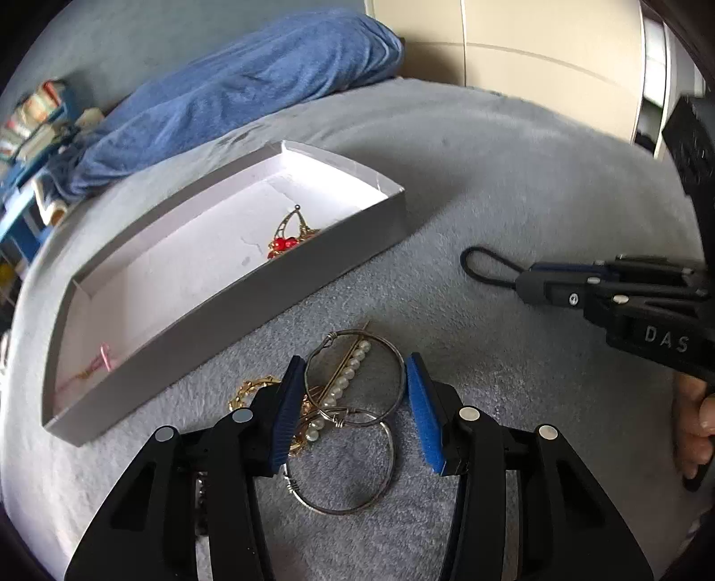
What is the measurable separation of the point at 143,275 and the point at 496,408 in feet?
0.933

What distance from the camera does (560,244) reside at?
0.159m

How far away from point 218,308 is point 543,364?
15.8 cm

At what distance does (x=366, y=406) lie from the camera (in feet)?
0.367

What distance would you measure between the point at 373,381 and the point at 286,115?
2.177ft

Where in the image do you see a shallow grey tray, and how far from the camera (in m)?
(313, 273), 0.146 m

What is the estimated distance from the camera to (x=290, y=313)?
0.150 meters

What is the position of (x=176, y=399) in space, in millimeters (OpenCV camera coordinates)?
(-100, 58, 120)

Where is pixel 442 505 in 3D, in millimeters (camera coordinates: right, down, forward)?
(32, 80, 79)

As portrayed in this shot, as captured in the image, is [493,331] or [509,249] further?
[509,249]

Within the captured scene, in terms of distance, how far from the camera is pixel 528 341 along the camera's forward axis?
0.388 ft

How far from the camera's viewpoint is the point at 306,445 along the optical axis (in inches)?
4.03

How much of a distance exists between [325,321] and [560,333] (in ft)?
0.419

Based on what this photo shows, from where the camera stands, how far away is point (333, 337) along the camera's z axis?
0.137m

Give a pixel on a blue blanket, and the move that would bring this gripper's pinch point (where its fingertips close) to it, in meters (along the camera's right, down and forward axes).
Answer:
(246, 85), offset (-0.343, -0.681, 0.483)

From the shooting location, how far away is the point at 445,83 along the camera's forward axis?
112.3 cm

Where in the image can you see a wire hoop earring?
(355, 378)

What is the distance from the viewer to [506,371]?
11.1cm

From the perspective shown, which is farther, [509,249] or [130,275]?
[130,275]

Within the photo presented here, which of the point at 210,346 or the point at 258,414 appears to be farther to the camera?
the point at 210,346
